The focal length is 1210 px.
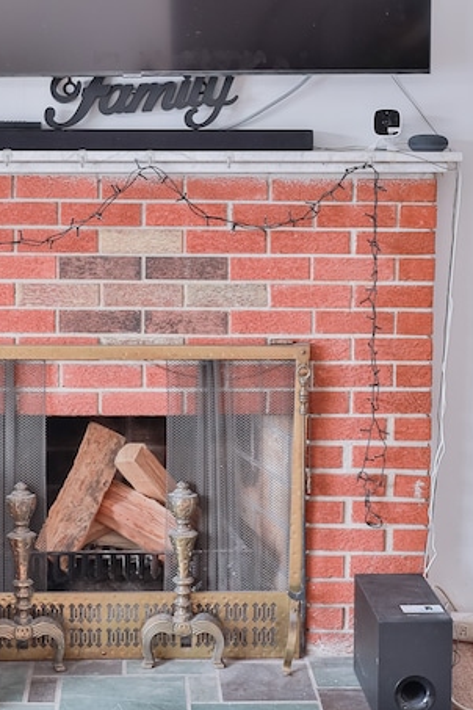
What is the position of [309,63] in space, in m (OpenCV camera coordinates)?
(0.16, -0.63, 2.57)

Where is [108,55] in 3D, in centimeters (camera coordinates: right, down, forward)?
(-27, -64, 254)

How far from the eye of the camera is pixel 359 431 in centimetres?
279

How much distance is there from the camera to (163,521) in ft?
9.17

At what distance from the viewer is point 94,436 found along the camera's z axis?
2.77 m

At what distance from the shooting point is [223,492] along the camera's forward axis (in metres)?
2.78

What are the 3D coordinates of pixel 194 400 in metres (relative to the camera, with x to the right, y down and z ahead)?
(-0.09, 0.10, 2.74)

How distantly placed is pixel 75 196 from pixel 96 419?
509 millimetres

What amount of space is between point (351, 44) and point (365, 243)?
44 centimetres

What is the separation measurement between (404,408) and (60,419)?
30.5 inches

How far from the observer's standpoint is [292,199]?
2.67 meters

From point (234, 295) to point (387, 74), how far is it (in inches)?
23.4

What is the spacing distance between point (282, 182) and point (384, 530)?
817 mm

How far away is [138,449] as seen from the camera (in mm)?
2785

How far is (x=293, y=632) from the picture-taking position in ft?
9.07

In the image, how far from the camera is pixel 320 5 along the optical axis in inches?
101

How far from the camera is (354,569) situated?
9.27 ft

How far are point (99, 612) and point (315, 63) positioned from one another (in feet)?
4.28
